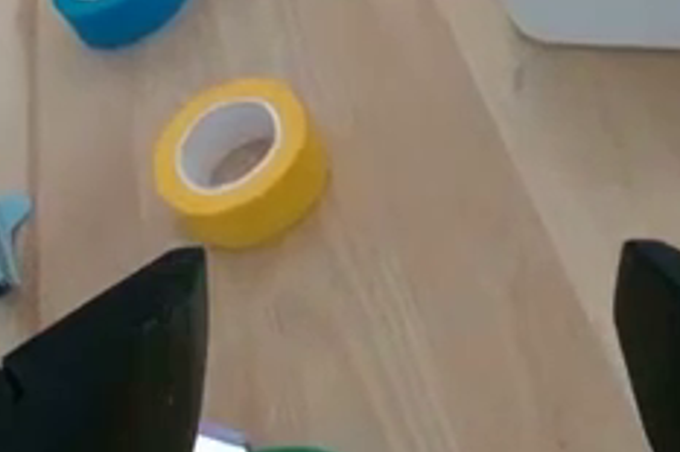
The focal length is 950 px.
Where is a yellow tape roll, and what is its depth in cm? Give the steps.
Position in the image: (240, 202)
Endpoints: (166, 202), (309, 130)
Size in the image = √((309 − 166)² + (202 − 130)²) = 160 px
True size ≈ 5.8 cm
Depth = focal length × true size / size in the image = 950 × 5.8 / 160 = 34.4 cm
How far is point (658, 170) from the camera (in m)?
0.302
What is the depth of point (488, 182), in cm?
32.3
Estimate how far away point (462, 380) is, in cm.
28.3
